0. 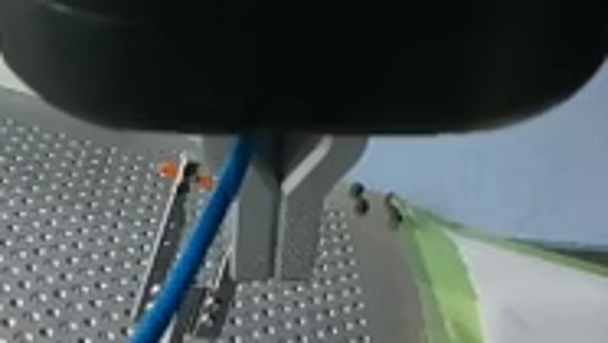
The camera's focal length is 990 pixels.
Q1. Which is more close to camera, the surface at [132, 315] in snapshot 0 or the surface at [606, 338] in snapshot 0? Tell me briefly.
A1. The surface at [132, 315] in snapshot 0, I think.

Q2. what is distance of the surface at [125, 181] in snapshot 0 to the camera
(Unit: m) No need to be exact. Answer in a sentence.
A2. The depth is 0.70 metres.

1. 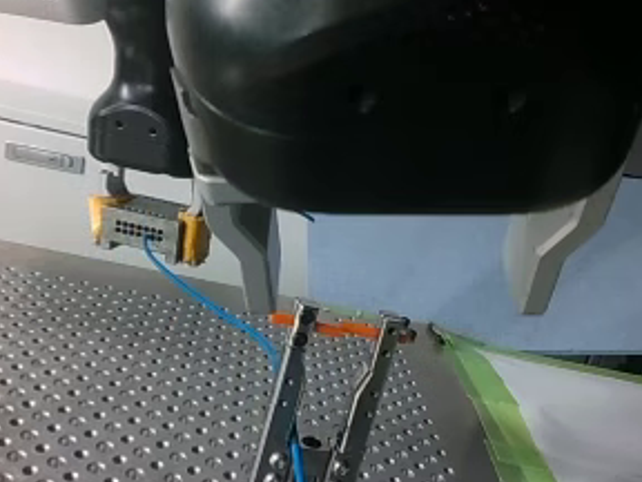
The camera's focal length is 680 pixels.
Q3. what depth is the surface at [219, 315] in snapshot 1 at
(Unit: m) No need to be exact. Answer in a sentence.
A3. It's roughly 0.60 metres from the lens.

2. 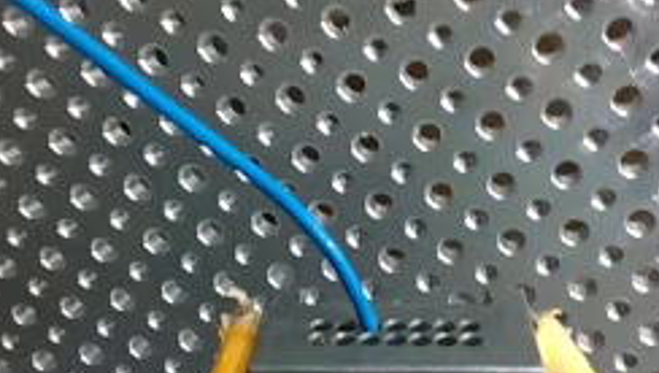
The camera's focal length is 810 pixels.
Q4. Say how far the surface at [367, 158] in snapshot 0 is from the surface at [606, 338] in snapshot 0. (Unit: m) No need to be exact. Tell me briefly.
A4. Estimated: 0.29 metres.

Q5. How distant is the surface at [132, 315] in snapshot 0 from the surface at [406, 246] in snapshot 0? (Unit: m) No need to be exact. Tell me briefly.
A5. Best guess: 0.28 metres.

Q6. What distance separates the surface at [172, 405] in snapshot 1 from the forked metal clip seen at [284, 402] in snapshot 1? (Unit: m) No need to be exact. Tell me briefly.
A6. Roughly 0.27 metres.

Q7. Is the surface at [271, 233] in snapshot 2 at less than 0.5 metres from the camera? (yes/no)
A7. yes

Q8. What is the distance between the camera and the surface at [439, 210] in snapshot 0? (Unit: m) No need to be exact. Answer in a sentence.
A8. It's about 0.88 metres away.

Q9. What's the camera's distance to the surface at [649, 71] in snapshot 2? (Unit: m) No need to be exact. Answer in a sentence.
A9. I'd say 0.24 metres.

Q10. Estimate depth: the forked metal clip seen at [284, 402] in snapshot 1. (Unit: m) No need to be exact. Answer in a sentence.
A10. I'd estimate 0.19 metres.

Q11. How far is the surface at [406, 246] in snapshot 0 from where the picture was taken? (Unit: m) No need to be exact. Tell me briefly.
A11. About 0.76 metres from the camera.

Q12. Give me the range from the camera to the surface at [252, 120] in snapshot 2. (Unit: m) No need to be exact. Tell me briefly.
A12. Maybe 0.27 metres.

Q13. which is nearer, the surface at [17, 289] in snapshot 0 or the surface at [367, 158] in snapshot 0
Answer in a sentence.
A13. The closer one is the surface at [17, 289] in snapshot 0.

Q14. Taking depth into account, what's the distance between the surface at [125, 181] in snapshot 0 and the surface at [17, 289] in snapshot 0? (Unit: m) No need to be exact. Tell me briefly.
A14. Roughly 0.19 metres.

